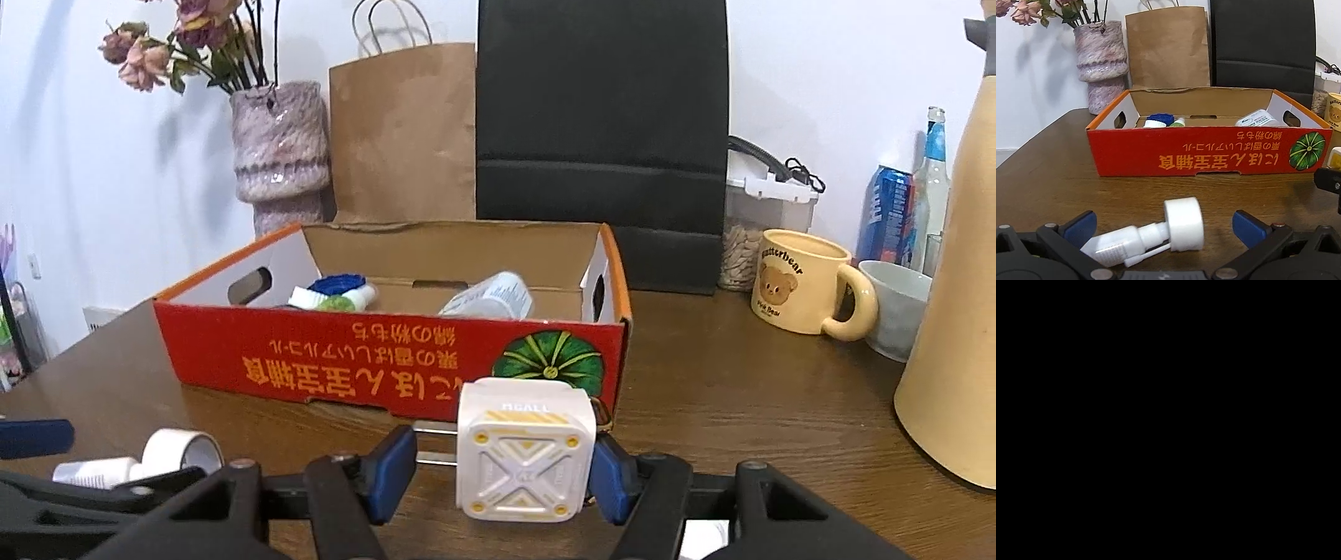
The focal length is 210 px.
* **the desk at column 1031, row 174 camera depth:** 30 cm
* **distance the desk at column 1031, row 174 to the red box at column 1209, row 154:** 28 cm
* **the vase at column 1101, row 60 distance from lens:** 47 cm
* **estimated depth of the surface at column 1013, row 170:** 31 cm
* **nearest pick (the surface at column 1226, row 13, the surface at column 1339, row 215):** the surface at column 1339, row 215
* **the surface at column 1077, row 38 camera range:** 45 cm
